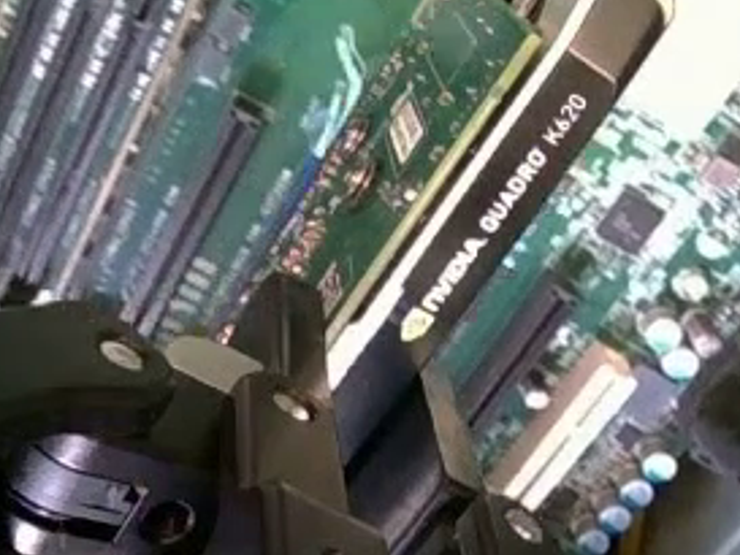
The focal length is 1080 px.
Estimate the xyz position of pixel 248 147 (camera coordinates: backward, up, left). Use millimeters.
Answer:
(-236, 28, 27)

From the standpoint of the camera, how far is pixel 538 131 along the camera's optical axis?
5.10 inches

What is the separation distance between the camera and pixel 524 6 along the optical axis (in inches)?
5.53

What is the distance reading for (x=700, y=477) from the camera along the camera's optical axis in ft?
0.873

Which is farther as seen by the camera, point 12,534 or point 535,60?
point 535,60

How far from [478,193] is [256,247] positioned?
0.125 m

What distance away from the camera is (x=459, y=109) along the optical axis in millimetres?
135

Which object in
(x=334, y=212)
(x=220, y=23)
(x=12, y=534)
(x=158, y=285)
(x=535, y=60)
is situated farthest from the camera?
(x=158, y=285)

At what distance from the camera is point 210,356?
131 millimetres

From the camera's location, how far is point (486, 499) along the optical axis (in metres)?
0.128

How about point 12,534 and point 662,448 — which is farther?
point 662,448

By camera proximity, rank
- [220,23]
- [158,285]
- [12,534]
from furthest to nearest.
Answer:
[158,285]
[220,23]
[12,534]

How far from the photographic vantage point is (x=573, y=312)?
0.815 feet

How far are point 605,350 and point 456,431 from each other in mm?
121

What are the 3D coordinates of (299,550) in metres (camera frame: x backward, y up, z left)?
(-0.088, -0.023, 0.006)

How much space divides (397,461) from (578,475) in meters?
0.144

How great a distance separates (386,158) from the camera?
5.83 inches

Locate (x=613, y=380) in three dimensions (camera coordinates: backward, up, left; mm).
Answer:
(-246, -24, -55)

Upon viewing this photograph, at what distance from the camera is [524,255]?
0.817ft

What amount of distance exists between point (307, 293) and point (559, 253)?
0.384 ft

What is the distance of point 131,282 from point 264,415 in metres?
0.147

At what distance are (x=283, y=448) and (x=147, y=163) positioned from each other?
146mm
